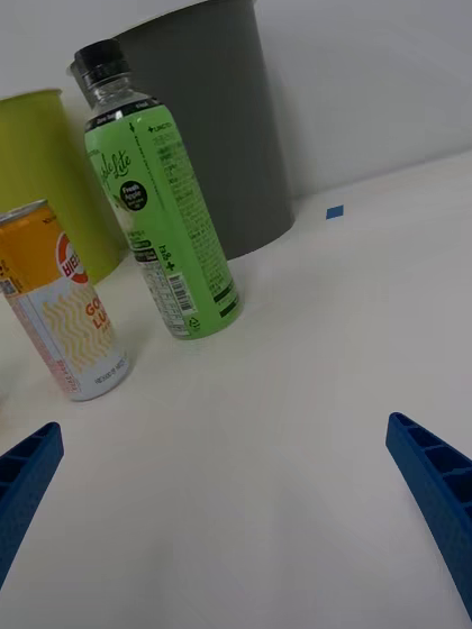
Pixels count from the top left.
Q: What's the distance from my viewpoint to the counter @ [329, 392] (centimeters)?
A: 23.7
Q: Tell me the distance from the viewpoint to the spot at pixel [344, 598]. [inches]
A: 5.8
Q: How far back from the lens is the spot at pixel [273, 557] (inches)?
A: 6.6
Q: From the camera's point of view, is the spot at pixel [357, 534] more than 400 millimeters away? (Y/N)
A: N
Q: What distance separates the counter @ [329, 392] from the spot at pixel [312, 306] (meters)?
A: 0.100
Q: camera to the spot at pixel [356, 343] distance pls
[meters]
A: 0.267
